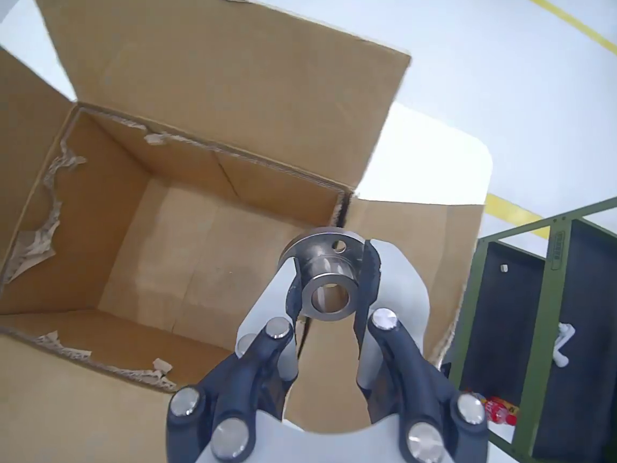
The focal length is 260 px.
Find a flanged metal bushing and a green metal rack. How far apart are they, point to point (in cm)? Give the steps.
Flanged metal bushing: pixel (328, 255), depth ≈ 13.2 cm
Green metal rack: pixel (573, 237), depth ≈ 67.4 cm
Difference across the image ≈ 68.3 cm
Depth difference = 67.4 - 13.2 = 54.2 cm
Total distance = √(difference across the image² + depth difference²) = √(68.3² + 54.2²) = 87.2 cm
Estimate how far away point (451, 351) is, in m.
1.064
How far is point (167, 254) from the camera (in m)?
0.386
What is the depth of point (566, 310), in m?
0.666
